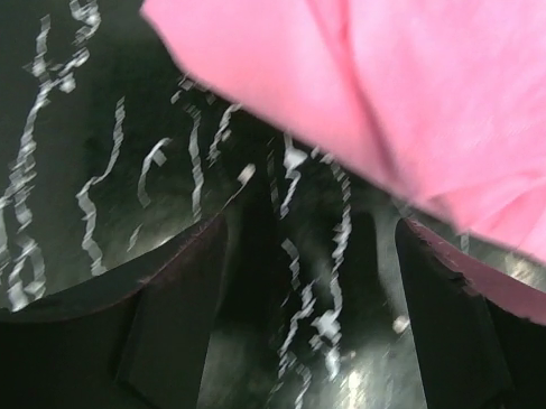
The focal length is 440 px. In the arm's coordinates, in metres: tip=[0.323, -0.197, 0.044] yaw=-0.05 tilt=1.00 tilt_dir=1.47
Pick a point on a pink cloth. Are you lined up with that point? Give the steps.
Pink cloth: at (473, 52)
Where the gripper would land if lowered vertically: (304, 233)
Error right in the picture ≈ 0.056 m
Error up in the picture ≈ 0.063 m
Picture right, in the arm's axes = (cos(yaw), sin(yaw)) = (cos(-0.05), sin(-0.05)) = (0.999, -0.050)
Picture up, in the arm's axes = (-sin(yaw), cos(yaw)) = (0.050, 0.999)
Move = error right · picture right + error up · picture up = 0.056 · (0.999, -0.050) + 0.063 · (0.050, 0.999) = (0.059, 0.060) m
Goal = tip + move = (0.323, -0.197) + (0.059, 0.060) = (0.382, -0.137) m
Distance to move = √(0.059² + 0.060²) = 0.084 m
Lined up (within 0.02 m)? 0.084 ≥ 0.02, so no
